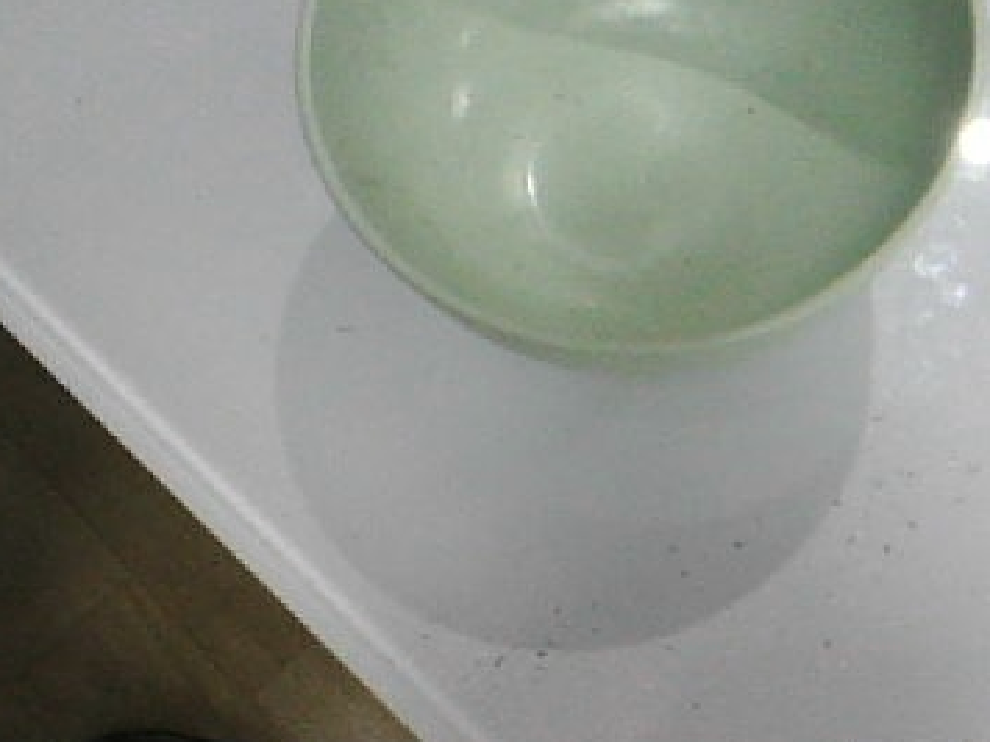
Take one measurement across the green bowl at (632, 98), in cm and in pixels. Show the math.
Real size ~ 12.6 cm
Edge pixels: (304, 104), (966, 104)
Size in the image = 966 - 304 = 662 px
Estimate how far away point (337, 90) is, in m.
0.274
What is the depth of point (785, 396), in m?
0.310
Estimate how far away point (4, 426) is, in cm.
123.5
